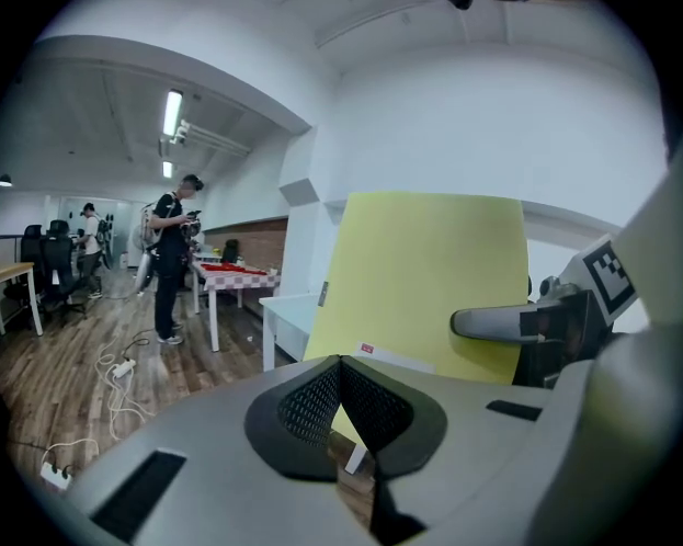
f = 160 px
1. Where along the depth axis is point (234, 162), counting from the camera?
Roughly 2.95 m.
2. Where along the depth axis is point (207, 337), counting from the camera?
Roughly 1.50 m.
3. Where along the depth axis is the folder at pixel (428, 282), counting from the camera?
Roughly 0.16 m.
4. Where along the depth axis is point (433, 289), counting from the camera?
Roughly 0.15 m.
